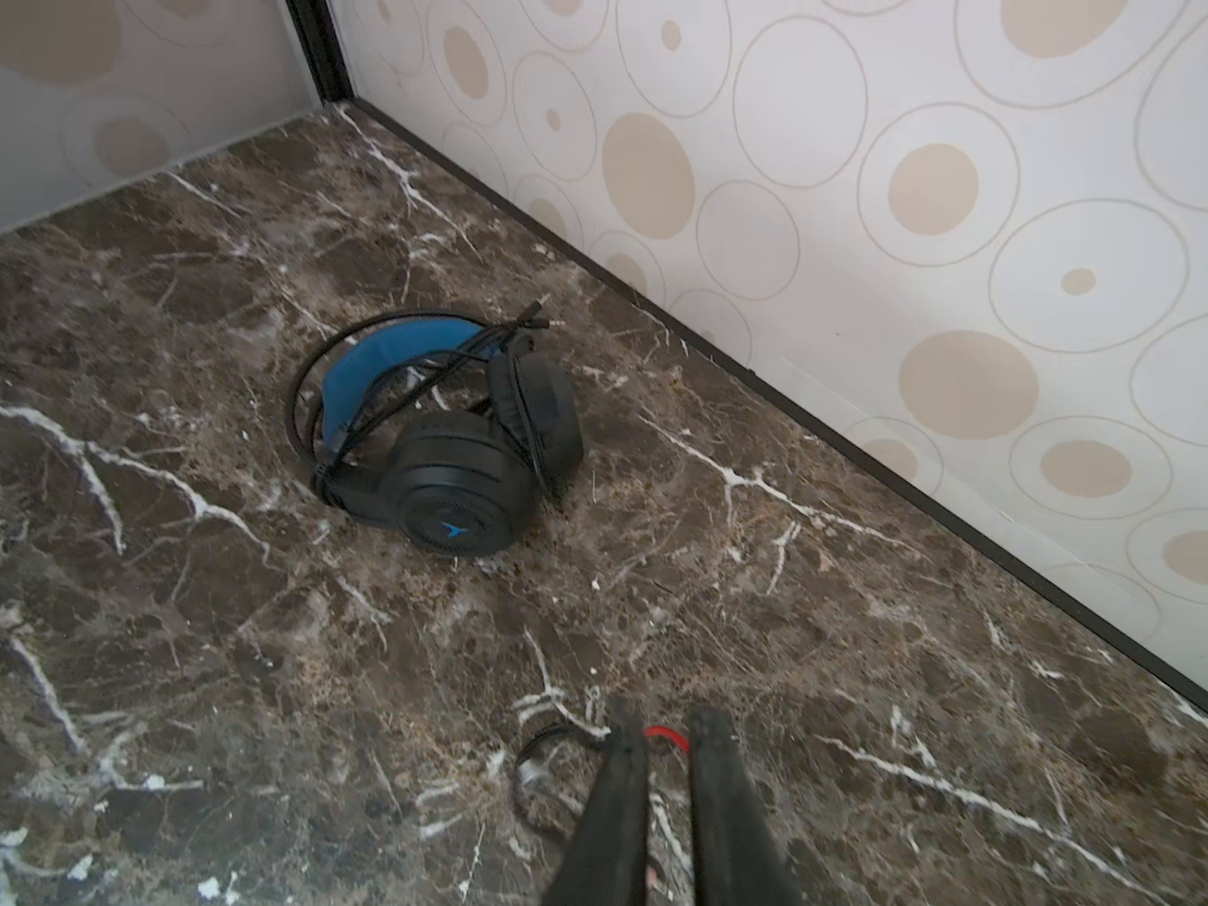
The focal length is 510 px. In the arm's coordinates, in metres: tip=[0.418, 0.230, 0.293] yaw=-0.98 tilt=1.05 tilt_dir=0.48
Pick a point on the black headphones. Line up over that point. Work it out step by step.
Black headphones: pixel (472, 463)
Where the gripper would land: (581, 778)
Offset right in the image ≈ -0.084 m
Offset up in the image ≈ 0.150 m
Image right, in the arm's axes = (cos(yaw), sin(yaw)) = (cos(-0.98), sin(-0.98)) = (0.557, -0.830)
Image up, in the arm's axes = (-sin(yaw), cos(yaw)) = (0.830, 0.557)
Move = offset right · image right + offset up · image up = -0.084 · (0.557, -0.830) + 0.150 · (0.830, 0.557) = (0.078, 0.153) m
Target = tip + move = (0.418, 0.230) + (0.078, 0.153) = (0.496, 0.383) m
Length of the move = √(0.078² + 0.153²) = 0.172 m
Lined up before moving (within 0.02 m)? 0.172 ≥ 0.02, so no
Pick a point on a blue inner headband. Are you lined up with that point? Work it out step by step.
Blue inner headband: pixel (396, 344)
Where the gripper would land: (581, 778)
Offset right in the image ≈ -0.174 m
Offset up in the image ≈ 0.278 m
Image right, in the arm's axes = (cos(yaw), sin(yaw)) = (cos(-0.98), sin(-0.98)) = (0.557, -0.830)
Image up, in the arm's axes = (-sin(yaw), cos(yaw)) = (0.830, 0.557)
Move = offset right · image right + offset up · image up = -0.174 · (0.557, -0.830) + 0.278 · (0.830, 0.557) = (0.134, 0.299) m
Target = tip + move = (0.418, 0.230) + (0.134, 0.299) = (0.552, 0.529) m
Length of the move = √(0.134² + 0.299²) = 0.328 m
Lined up (within 0.02 m)? 0.328 ≥ 0.02, so no
